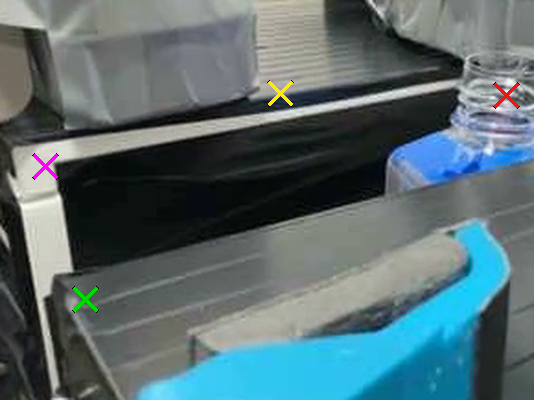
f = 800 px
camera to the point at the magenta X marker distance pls Roughly 0.344 metres from the viewpoint.
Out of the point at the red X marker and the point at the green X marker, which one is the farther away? The point at the red X marker is further.
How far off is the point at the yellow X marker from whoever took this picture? Looks like 0.381 metres.
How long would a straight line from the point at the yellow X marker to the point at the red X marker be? approx 0.118 metres
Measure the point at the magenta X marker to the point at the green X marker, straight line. The distance is about 0.143 metres.
